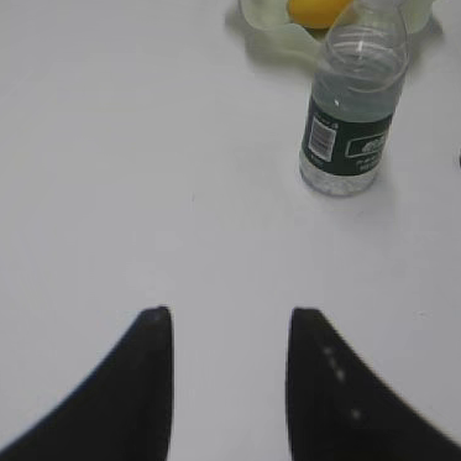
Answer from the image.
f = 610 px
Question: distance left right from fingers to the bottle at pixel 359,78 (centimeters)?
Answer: About 8.5 cm right, I think.

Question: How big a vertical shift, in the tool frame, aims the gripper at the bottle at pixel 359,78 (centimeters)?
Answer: Target offset 0.5 cm up.

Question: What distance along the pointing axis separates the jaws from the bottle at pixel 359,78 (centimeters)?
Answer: About 27.9 cm.

